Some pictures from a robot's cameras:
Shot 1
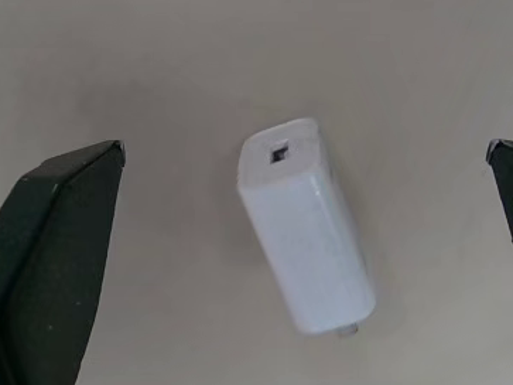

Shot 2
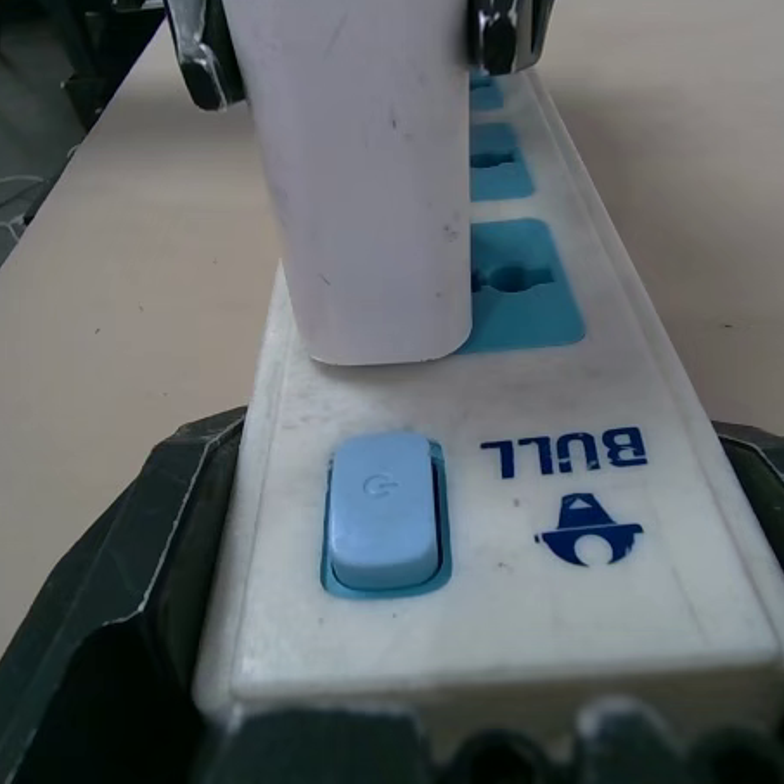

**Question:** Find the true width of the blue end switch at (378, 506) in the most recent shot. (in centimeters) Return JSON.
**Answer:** {"answer_cm": 1.3}

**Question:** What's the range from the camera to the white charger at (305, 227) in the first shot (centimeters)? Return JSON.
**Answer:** {"answer_cm": 13.4}

